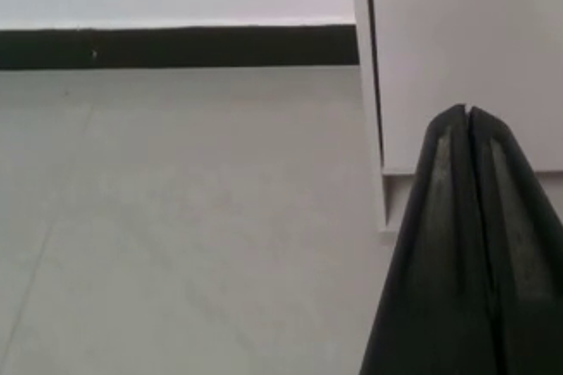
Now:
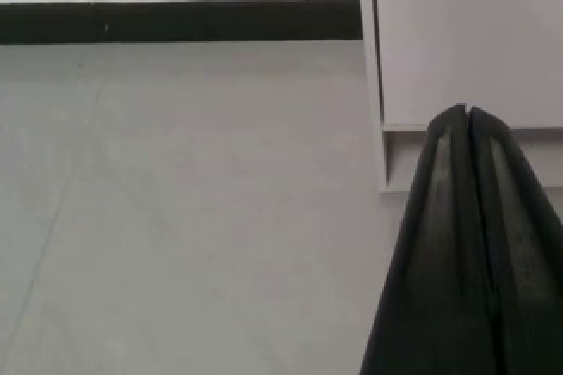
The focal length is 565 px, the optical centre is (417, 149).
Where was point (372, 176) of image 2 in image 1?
[371, 214]
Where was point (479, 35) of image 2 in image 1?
[484, 84]
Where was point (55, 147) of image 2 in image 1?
[40, 181]
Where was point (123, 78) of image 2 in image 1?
[111, 107]
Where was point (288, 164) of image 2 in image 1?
[282, 200]
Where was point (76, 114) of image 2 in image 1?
[62, 145]
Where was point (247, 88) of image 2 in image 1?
[240, 118]
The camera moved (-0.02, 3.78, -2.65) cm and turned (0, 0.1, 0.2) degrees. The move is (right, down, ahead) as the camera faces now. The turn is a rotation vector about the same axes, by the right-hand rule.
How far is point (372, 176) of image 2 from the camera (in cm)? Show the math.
Same point in image 1: (371, 214)
Lens distortion: small
With the camera's turn undone = (371, 214) rotated by (0, -0.1, -0.2) degrees = (370, 214)
Parallax in y = 214 - 176 = 38 px
Pixels from centre = 214 - 149 = 65 px
Depth = (focal length × move down - pixels from centre × move ahead) / parallax = (565 × 3.78 - 65 × (-2.65)) / 38 = (2135.7 - (-172.25)) / 38 = 2307.95 / 38 = 60.7 cm
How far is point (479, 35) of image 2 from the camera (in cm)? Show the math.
Same point in image 1: (484, 84)
Lens distortion: small
With the camera's turn undone = (484, 84) rotated by (0, -0.1, -0.2) degrees = (483, 84)
Parallax in y = 84 - 35 = 49 px
Pixels from centre = 84 - 149 = -65 px
Depth = (focal length × move down - pixels from centre × move ahead) / parallax = (565 × 3.78 - (-65) × (-2.65)) / 49 = (2135.7 - 172.25) / 49 = 1963.45 / 49 = 40.1 cm
